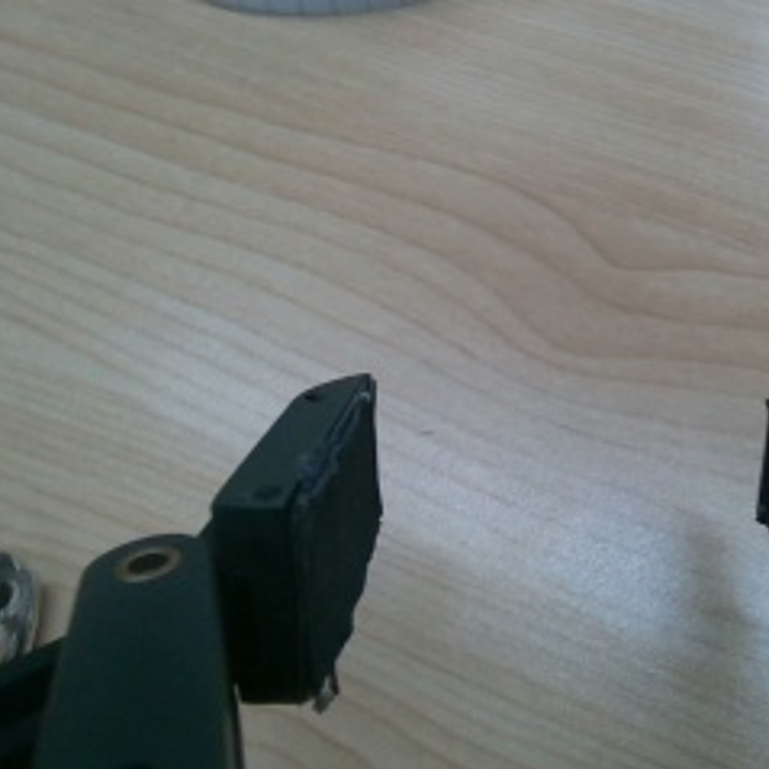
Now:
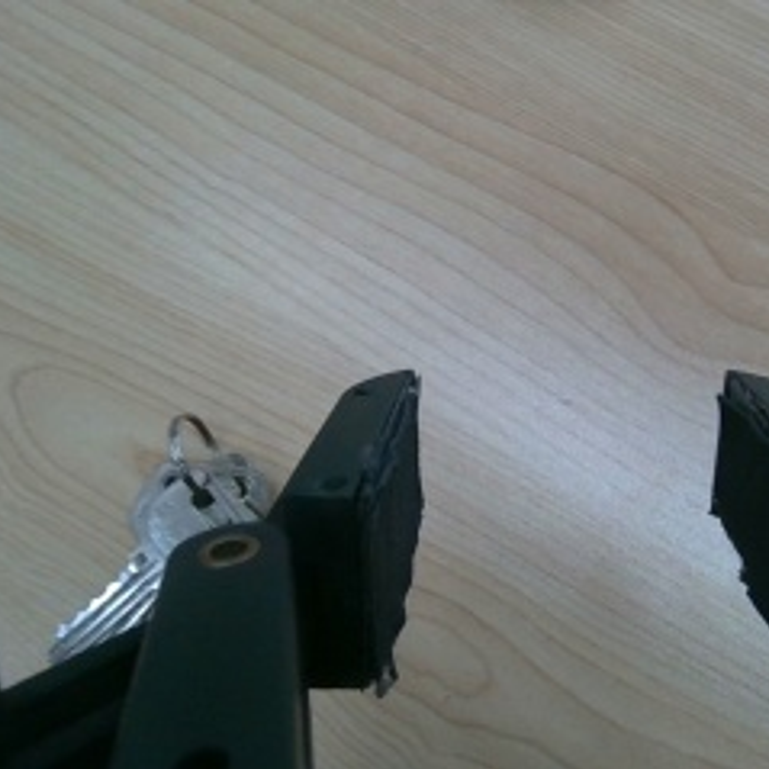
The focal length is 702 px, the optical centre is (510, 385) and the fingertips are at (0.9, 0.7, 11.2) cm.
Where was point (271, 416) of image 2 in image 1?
[57, 501]
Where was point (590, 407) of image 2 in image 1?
[456, 435]
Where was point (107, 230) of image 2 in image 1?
out of view
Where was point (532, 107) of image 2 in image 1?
[372, 120]
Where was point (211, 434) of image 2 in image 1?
out of view
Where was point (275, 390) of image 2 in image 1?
[63, 469]
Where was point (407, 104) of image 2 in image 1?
[231, 135]
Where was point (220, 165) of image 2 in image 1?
[14, 224]
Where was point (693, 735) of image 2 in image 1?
out of view
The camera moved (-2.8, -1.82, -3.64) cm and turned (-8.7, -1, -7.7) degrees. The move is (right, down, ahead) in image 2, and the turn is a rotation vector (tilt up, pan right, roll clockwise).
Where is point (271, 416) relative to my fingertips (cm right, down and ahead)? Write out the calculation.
Match in image 1: (57, 501)
Lens distortion: small
Corrected for the turn = (57, 501) rotated by (8.7, 1, 7.7) degrees = (73, 333)
Shift in x = 73 - 271 = -198 px
Pixels from centre = 73 - 510 = -437 px
Depth = (focal length * move right - pixels from centre * move ahead) / shift = (702 * (-2.8) - (-437) * (-3.64)) / (-198) = (-1965.6 - 1590.68) / (-198) = -3556.28 / (-198) = 18.0 cm
Right of the camera = (x - centre x) * depth / focal length = (271 - 510) * 18.0 / 702 = -6.1 cm
Down from the camera = (y - centre y) * depth / focal length = (416 - 385) * 18.0 / 702 = 0.8 cm
Offset = (right, down, depth) - fingertips = (-6.1, 0.8, 18.0) - (0.9, 0.7, 11.2) = (-7.0, 0.1, 6.8) cm
Between the fingers? no
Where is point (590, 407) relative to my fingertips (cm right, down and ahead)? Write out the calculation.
Match in image 1: (456, 435)
Lens distortion: small
Corrected for the turn = (456, 435) rotated by (8.7, 1, 7.7) degrees = (469, 322)
Shift in x = 469 - 590 = -121 px
Pixels from centre = 469 - 510 = -41 px
Depth = (focal length * move right - pixels from centre * move ahead) / shift = (702 * (-2.8) - (-41) * (-3.64)) / (-121) = (-1965.6 - 149.24) / (-121) = -2114.84 / (-121) = 17.5 cm
Right of the camera = (x - centre x) * depth / focal length = (590 - 510) * 17.5 / 702 = 2.0 cm
Down from the camera = (y - centre y) * depth / focal length = (407 - 385) * 17.5 / 702 = 0.5 cm
Offset = (right, down, depth) - fingertips = (2.0, 0.5, 17.5) - (0.9, 0.7, 11.2) = (1.1, -0.2, 6.3) cm
Between the fingers? no
